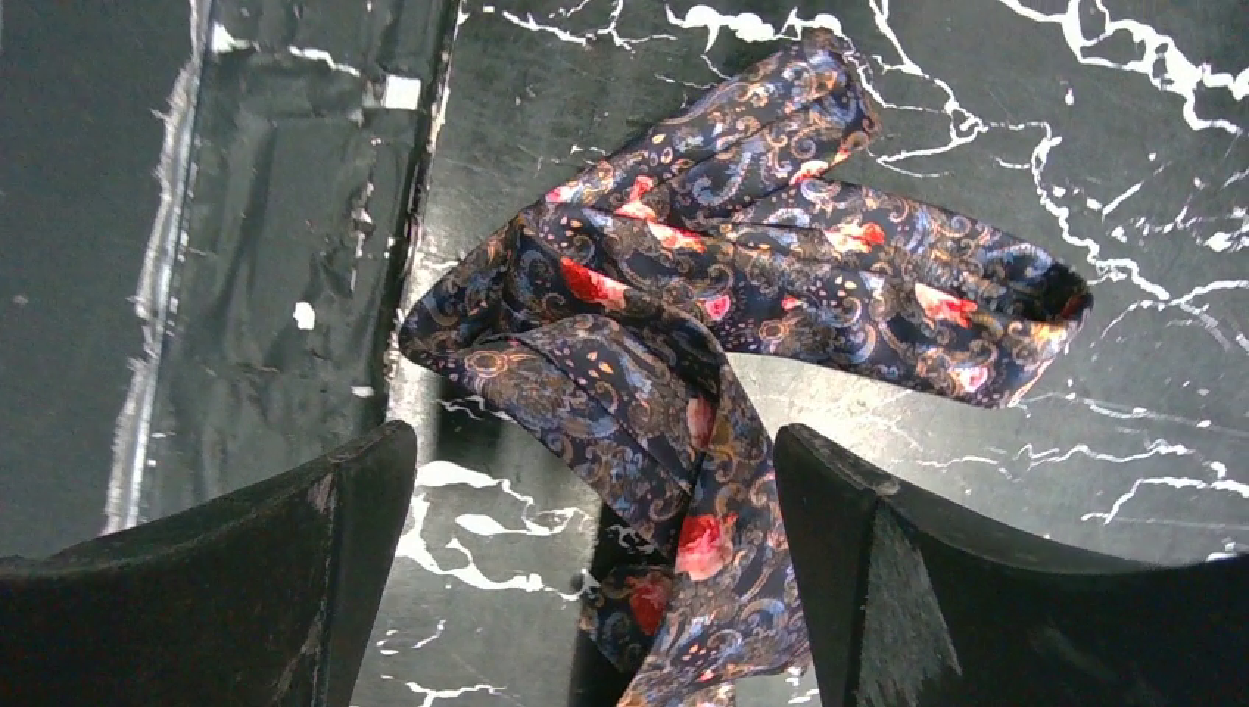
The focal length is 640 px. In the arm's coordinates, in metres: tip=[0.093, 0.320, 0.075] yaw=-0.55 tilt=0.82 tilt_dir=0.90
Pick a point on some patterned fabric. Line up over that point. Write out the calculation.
Patterned fabric: pixel (695, 254)
Spot straight below the gripper: (592, 435)
Gap right in the picture: about 0.035 m
Gap up in the picture: about 0.046 m
Picture right, in the arm's axes = (cos(yaw), sin(yaw)) = (cos(-0.55), sin(-0.55)) = (0.853, -0.523)
Picture up, in the arm's axes = (-sin(yaw), cos(yaw)) = (0.523, 0.853)
Move = gap right * picture right + gap up * picture up = 0.035 * (0.853, -0.523) + 0.046 * (0.523, 0.853) = (0.054, 0.021) m
Goal = tip + move = (0.093, 0.320) + (0.054, 0.021) = (0.147, 0.341) m
Length of the move = sqrt(0.054^2 + 0.021^2) = 0.058 m
Lined up already (within 0.02 m)? 0.058 >= 0.02, so no
